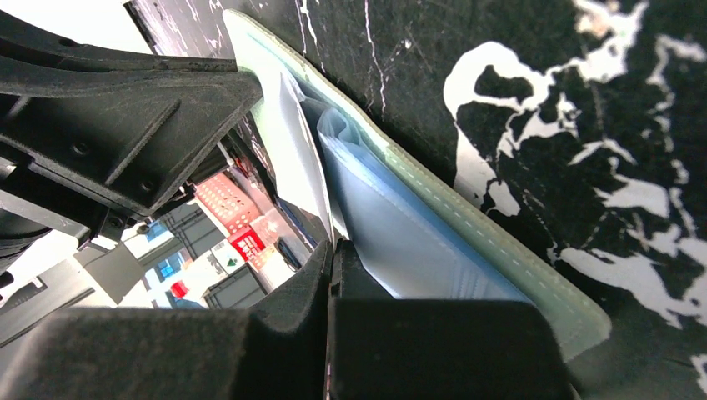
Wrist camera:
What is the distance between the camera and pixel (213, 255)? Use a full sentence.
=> Relative to the camera, pixel (213, 255) sits at a depth of 0.701 metres.
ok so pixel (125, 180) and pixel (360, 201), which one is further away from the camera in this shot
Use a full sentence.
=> Between pixel (125, 180) and pixel (360, 201), the more distant from the lens is pixel (125, 180).
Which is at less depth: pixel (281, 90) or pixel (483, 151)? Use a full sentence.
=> Between pixel (281, 90) and pixel (483, 151), the one more in the foreground is pixel (483, 151).
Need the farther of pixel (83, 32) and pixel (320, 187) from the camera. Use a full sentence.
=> In this photo, of pixel (83, 32) and pixel (320, 187), the more distant one is pixel (83, 32).
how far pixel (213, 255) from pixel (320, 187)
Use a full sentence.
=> Measured in 3D, the distance from pixel (213, 255) to pixel (320, 187) is 0.638 metres.
